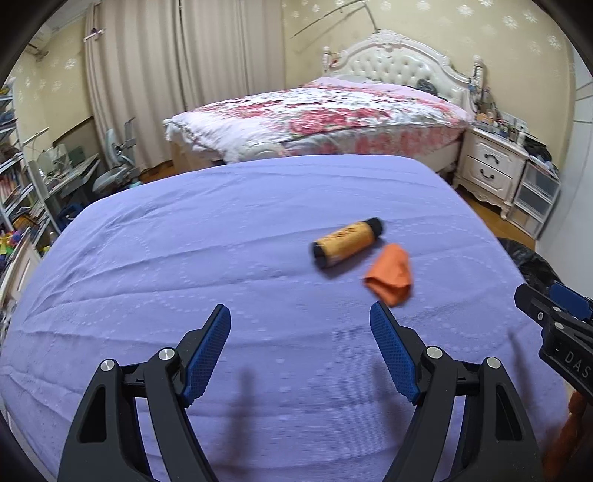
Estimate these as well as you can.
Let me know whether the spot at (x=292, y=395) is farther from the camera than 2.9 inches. Yes
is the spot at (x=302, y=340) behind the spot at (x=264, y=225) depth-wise No
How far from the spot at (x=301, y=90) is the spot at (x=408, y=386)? Around 85.8 inches
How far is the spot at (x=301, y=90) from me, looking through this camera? Around 65.9 inches
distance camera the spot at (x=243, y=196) Around 11.2 inches
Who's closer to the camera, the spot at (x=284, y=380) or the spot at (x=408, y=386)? The spot at (x=408, y=386)
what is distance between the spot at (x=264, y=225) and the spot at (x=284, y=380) Around 6.2 inches
